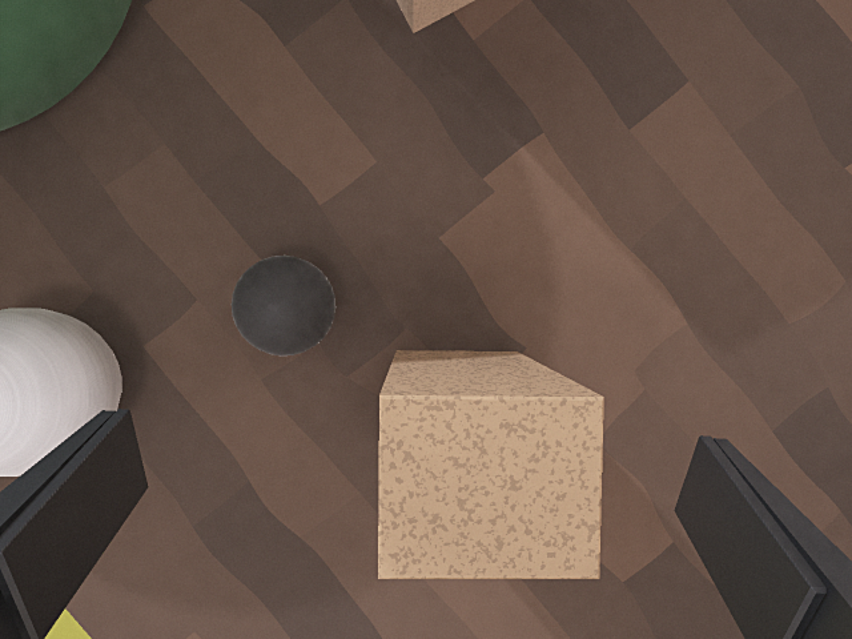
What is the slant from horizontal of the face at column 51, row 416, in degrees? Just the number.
50
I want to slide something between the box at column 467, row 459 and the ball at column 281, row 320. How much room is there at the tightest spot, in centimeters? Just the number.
3.0
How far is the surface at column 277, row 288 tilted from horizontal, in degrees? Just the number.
21
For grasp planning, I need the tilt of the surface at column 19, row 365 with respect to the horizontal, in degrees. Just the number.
38
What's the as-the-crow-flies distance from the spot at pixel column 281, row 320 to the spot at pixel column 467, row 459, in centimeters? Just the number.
10.4
